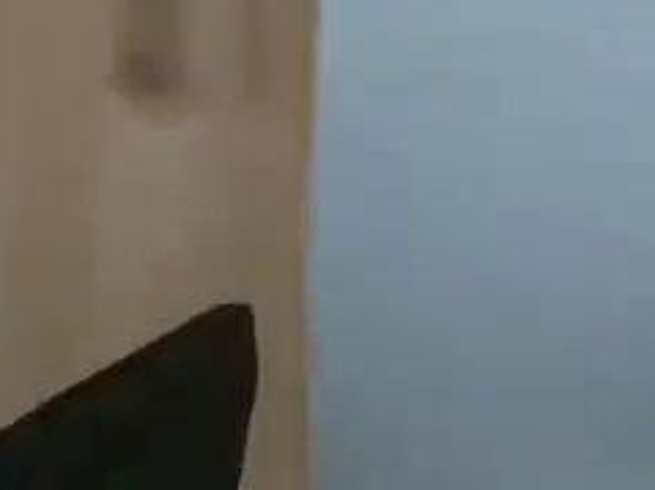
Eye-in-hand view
Is point <176, 269> at less than 30cm from the camera?
A: Yes
B: No
A
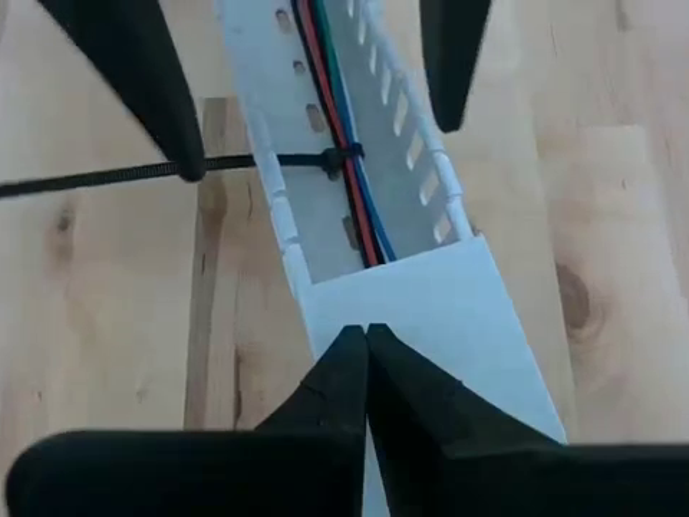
Is point <234, 114> at less than 8cm from the camera?
A: No
B: Yes
A
